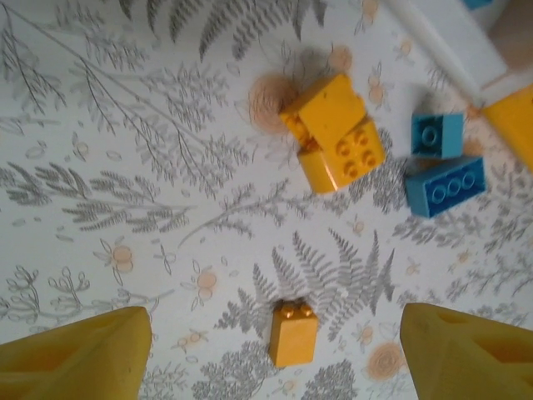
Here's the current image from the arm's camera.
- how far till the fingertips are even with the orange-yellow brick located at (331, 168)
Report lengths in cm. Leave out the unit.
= 13.9
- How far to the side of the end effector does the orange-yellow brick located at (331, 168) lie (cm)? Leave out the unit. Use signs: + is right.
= 4.0
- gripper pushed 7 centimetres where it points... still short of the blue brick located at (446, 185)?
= yes
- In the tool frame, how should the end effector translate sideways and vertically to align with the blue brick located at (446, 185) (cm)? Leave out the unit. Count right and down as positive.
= [13.8, 2.9]
